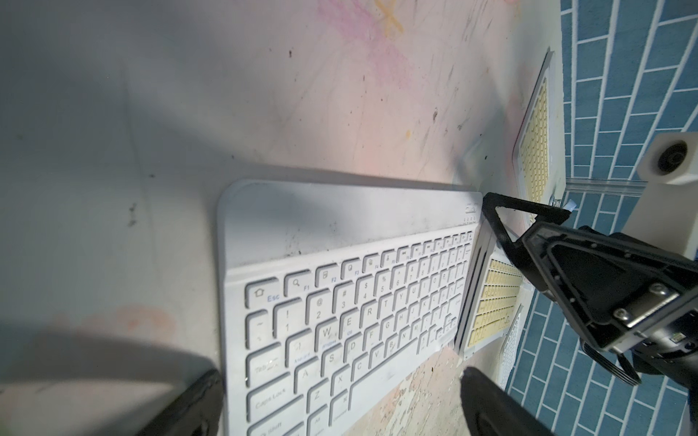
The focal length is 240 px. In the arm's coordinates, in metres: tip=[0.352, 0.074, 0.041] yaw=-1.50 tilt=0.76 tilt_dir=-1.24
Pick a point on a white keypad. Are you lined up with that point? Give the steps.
White keypad: pixel (340, 302)
Spot straight below the gripper: (299, 332)
Error right in the picture ≈ 0.026 m
Error up in the picture ≈ 0.003 m
Picture right, in the arm's axes = (cos(yaw), sin(yaw)) = (cos(-1.50), sin(-1.50)) = (0.071, -0.997)
Picture up, in the arm's axes = (-sin(yaw), cos(yaw)) = (0.997, 0.071)
Move = error right × picture right + error up × picture up = 0.026 × (0.071, -0.997) + 0.003 × (0.997, 0.071) = (0.005, -0.026) m
Goal = tip + move = (0.352, 0.074) + (0.005, -0.026) = (0.357, 0.048) m
Distance to move = √(0.005² + (-0.026)²) = 0.026 m
Lined up (within 0.02 m)? 0.026 ≥ 0.02, so no
